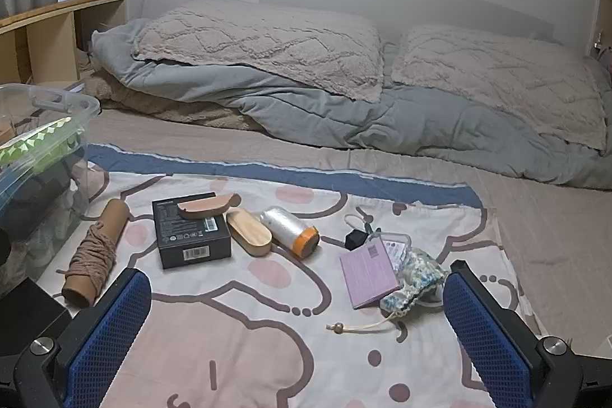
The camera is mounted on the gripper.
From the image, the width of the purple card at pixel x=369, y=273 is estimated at 2.6 inches.
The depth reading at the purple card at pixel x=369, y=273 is 17.3 inches.
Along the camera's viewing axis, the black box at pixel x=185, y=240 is 17.0 inches out.
